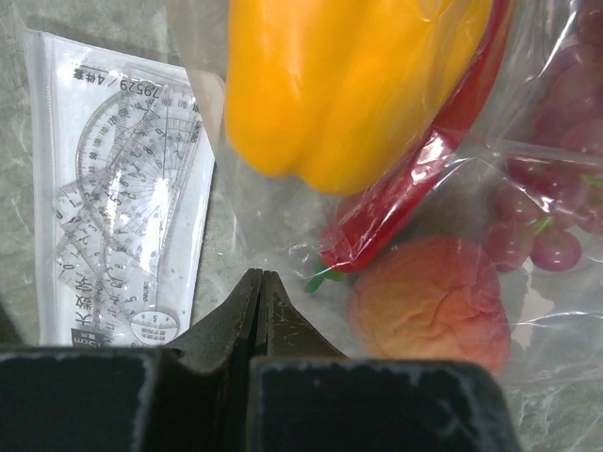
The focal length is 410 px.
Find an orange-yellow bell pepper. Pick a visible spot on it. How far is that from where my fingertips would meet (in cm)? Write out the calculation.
Where the fingertips would meet: pixel (263, 276), depth: about 14.9 cm
Orange-yellow bell pepper: pixel (347, 68), depth: about 10.3 cm
Ahead = object depth - fingertip depth = 10.3 - 14.9 = -4.6 cm
Right of the fingertips: about 2.3 cm
Down from the fingertips: about -5.8 cm
Total distance = sqrt(ahead^2 + right^2 + down^2) = sqrt((-4.6)^2 + 2.3^2 + (-5.8)^2) = 7.8 cm
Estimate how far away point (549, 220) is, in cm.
17.9
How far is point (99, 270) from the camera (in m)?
0.207
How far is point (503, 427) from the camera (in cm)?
3.0
